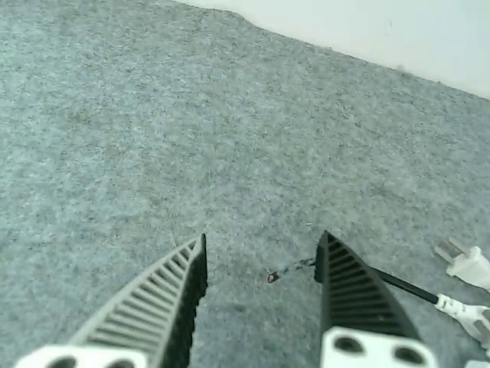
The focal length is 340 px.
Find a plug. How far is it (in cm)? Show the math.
Location: (468, 266)
Opposite edges: (458, 278), (470, 248)
Size in the image = √((470 - 458)² + (278 - 248)²) = 32 px
True size ≈ 2.1 cm
Depth = focal length · true size / size in the image = 340 · 2.1 / 32 = 22.3 cm
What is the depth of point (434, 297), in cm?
21.3
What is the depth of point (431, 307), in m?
0.216
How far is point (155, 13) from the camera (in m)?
0.346
